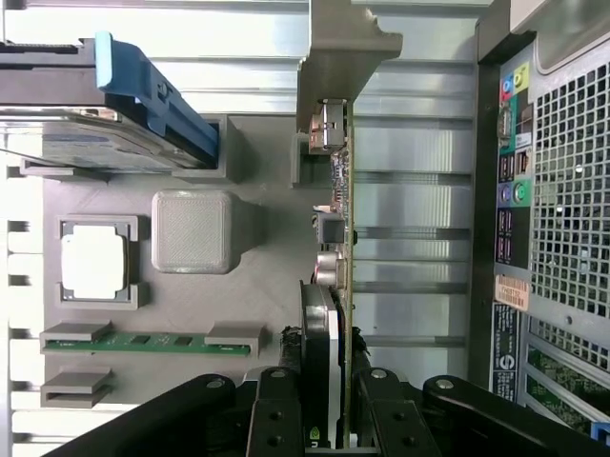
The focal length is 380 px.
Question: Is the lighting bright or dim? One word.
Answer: Bright

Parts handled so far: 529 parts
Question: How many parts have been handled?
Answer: So far, 529 parts have been handled.

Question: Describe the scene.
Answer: A black gripper holds an upright circuit card with a metal bracket above a ribbed metal surface. On the left, a grey holder carries several computer parts, including a drive with a blue front, a square chip and a green memory stick. On the right is a computer case with coloured rear ports and a perforated metal panel.

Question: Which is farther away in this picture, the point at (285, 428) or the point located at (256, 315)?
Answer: The point located at (256, 315), by depth.

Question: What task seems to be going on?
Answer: Handling computer parts for assembly or disassembly

